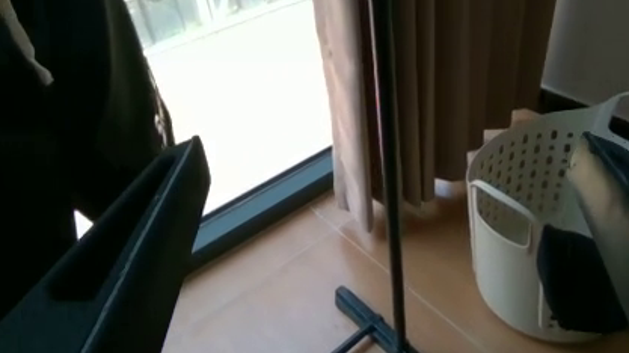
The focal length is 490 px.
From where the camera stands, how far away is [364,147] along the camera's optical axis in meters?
1.230

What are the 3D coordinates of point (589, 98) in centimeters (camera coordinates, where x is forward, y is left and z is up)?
(145.0, -85.4, 24.2)

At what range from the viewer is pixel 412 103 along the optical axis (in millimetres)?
1018

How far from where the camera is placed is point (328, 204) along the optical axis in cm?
140.9

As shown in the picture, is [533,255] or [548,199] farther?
[548,199]

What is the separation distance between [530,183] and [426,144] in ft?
0.838

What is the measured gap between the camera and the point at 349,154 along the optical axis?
49.92 inches

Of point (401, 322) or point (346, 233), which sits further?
point (346, 233)

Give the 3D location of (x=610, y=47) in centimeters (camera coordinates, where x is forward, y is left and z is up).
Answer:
(133.4, -85.2, 37.2)

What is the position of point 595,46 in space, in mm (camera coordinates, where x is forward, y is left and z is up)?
(1373, -829, 387)

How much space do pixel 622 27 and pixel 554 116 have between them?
1.648ft

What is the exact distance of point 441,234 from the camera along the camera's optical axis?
4.121 feet

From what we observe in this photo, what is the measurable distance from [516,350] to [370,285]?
352 millimetres

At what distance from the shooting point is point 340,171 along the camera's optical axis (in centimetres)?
131.2

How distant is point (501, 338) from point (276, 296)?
51.6cm

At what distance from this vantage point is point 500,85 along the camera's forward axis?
118.3cm

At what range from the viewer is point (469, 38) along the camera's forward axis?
1.021 m

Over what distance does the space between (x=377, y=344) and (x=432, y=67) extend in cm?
59.7

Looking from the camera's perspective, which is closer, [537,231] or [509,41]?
[537,231]

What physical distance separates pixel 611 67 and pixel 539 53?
277 mm

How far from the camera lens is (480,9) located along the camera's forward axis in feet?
3.297
